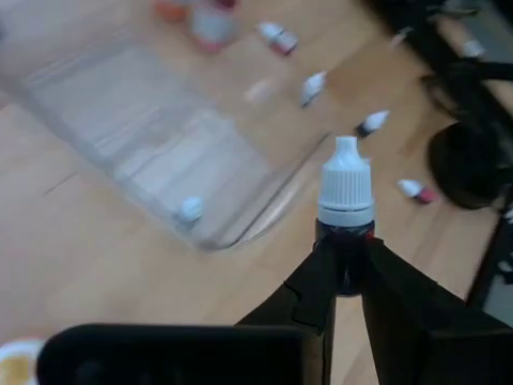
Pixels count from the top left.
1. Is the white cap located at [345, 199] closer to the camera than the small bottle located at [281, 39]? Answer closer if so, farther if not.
Closer
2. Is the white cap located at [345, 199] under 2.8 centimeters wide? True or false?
True
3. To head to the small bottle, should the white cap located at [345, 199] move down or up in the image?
Up
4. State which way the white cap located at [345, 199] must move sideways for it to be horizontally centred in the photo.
Left
